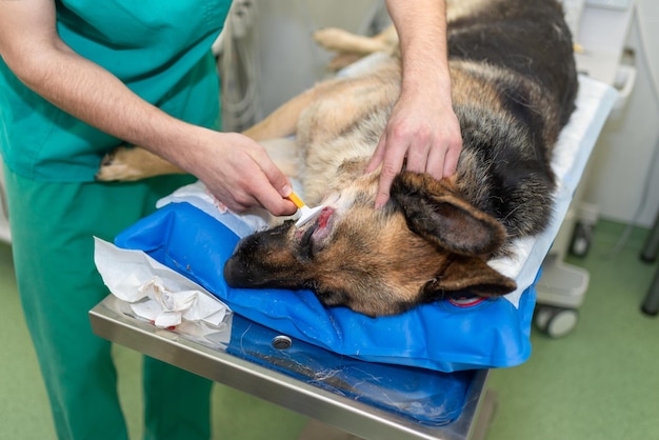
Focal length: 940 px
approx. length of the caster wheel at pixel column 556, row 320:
9 centimeters
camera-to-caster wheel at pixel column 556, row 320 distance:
193 centimeters
